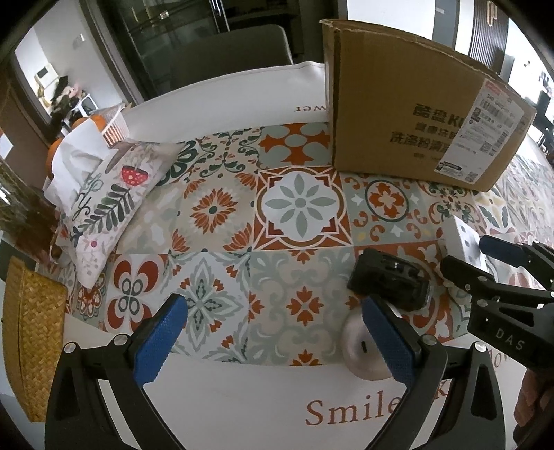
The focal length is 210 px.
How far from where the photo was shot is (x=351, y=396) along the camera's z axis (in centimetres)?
12.6

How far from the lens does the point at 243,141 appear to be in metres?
0.27

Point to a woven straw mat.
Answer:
(31, 346)

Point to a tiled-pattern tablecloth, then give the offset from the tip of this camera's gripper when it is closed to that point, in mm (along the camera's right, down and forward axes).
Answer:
(298, 204), offset (24, -66, 81)

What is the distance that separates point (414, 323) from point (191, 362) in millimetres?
198

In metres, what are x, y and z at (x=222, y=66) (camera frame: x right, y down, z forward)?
(-0.147, -0.471, 0.443)

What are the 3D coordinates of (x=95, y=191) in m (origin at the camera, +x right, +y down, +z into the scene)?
(-0.219, -0.053, 0.188)

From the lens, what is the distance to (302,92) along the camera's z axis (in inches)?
12.76

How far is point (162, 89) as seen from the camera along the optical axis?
119.3 cm

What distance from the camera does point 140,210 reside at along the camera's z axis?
9.65 inches

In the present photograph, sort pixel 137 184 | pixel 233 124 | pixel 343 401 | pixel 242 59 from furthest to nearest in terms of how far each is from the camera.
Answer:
pixel 242 59, pixel 233 124, pixel 137 184, pixel 343 401

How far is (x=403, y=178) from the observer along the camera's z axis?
8.24 inches

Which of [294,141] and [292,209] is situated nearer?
[292,209]

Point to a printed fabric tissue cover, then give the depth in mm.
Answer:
(104,201), 192 mm

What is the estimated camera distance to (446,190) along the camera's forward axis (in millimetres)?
194

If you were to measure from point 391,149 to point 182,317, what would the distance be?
0.22m

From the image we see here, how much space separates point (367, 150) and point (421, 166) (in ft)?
0.22

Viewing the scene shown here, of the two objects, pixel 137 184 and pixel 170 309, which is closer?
pixel 170 309

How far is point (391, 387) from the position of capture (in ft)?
0.40

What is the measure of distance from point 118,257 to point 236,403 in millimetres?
217
